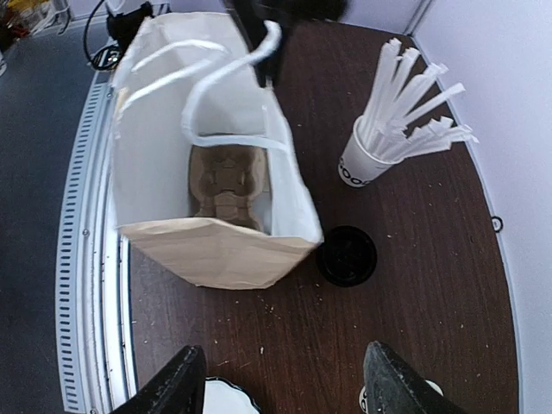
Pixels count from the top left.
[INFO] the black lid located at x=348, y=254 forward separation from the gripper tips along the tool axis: 0.296 m
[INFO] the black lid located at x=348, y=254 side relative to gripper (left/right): right
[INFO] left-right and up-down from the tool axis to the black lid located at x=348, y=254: right: 0.098 m / down: 0.151 m
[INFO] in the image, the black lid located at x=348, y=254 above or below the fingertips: above
